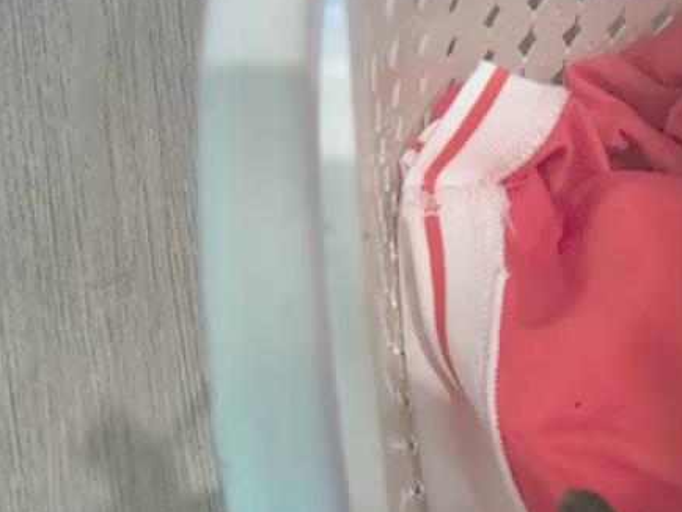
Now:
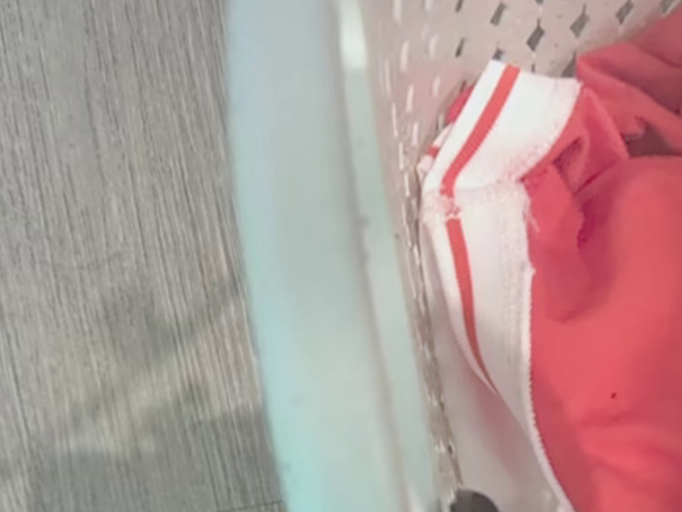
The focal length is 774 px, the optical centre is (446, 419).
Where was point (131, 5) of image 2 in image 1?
[155, 33]
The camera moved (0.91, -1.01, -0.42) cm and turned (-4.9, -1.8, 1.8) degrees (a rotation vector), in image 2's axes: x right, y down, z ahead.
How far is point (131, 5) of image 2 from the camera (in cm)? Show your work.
In image 1: (155, 33)
Lens distortion: small
Corrected for the turn = (155, 33) rotated by (4.9, 1.8, -1.8) degrees = (156, -39)
Disparity in y = -39 - 5 = -44 px
Pixels from centre = -39 - 419 = -458 px
Depth = (focal length · move down - pixels from centre · move ahead) / disparity = (774 · (-1.01) - (-458) · (-0.42)) / (-44) = (-781.74 - 192.36) / (-44) = -974.1 / (-44) = 22.1 cm
